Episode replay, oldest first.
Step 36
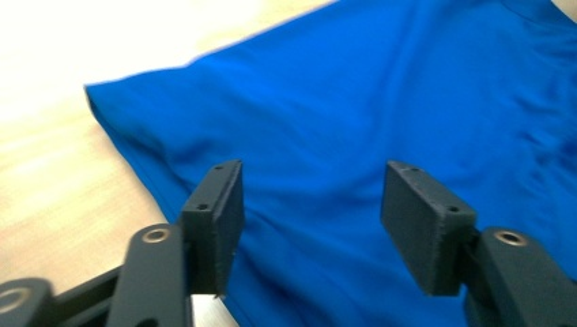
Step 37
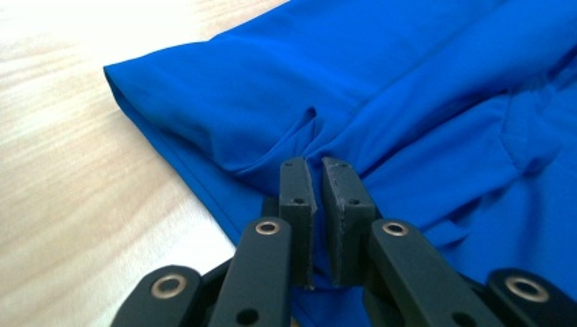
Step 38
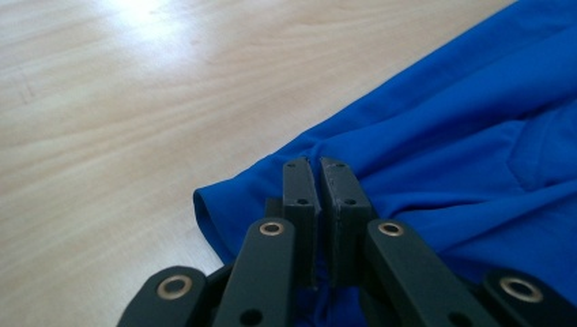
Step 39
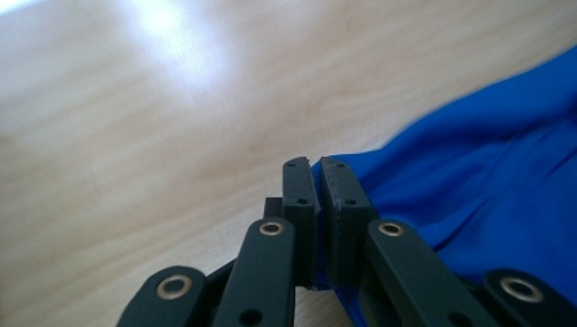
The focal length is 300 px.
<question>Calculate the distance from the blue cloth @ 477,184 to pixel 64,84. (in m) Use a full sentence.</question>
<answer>Taking depth into account, the blue cloth @ 477,184 and pixel 64,84 are 0.255 m apart.</answer>
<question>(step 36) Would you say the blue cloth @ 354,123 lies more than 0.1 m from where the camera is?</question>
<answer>Yes</answer>
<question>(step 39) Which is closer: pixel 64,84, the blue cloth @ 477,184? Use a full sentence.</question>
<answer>Of pixel 64,84 and the blue cloth @ 477,184, the one in front from the camera's view is the blue cloth @ 477,184.</answer>
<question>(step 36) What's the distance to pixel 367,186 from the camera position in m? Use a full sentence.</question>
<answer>The depth of pixel 367,186 is 0.148 m.</answer>
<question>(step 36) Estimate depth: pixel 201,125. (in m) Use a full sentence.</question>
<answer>The z-distance from the camera to pixel 201,125 is 0.158 m.</answer>
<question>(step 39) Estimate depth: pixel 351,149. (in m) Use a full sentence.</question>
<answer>Pixel 351,149 is at a depth of 0.157 m.</answer>
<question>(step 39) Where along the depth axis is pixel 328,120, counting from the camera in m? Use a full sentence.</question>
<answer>The range from the camera to pixel 328,120 is 0.169 m.</answer>
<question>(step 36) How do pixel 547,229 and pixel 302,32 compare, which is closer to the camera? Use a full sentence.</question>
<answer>In the comparison between pixel 547,229 and pixel 302,32, the closer to the camera is pixel 547,229.</answer>
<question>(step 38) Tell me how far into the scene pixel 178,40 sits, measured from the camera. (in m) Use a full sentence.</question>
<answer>The z-distance from the camera to pixel 178,40 is 0.161 m.</answer>
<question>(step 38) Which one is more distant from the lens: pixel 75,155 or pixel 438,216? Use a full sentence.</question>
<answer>Of pixel 75,155 and pixel 438,216, the one sitting further away is pixel 75,155.</answer>
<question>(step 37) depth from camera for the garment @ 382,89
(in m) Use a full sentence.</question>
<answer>The distance from the camera to the garment @ 382,89 comes out to 0.136 m.</answer>
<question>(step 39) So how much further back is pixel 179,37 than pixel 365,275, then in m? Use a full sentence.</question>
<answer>Subtracting the depth of pixel 365,275 from that of pixel 179,37 gives 0.147 m.</answer>
